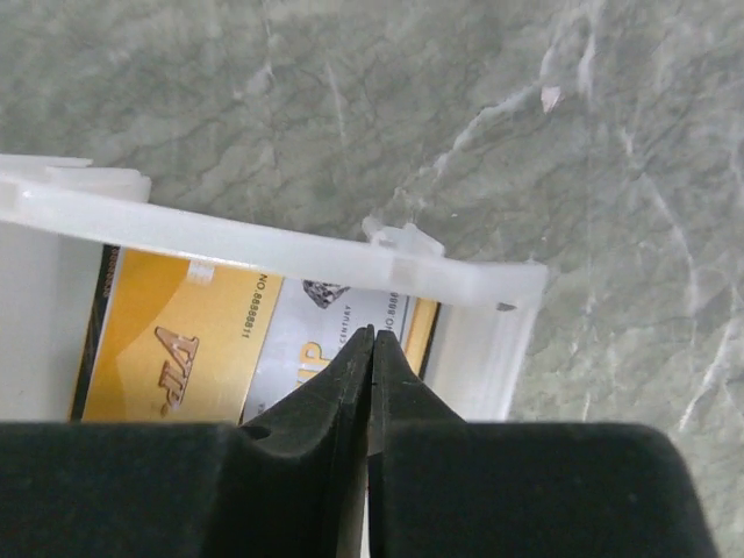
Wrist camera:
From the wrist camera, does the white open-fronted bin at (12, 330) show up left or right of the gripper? left
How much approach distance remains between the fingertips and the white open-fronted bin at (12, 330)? 0.5 centimetres
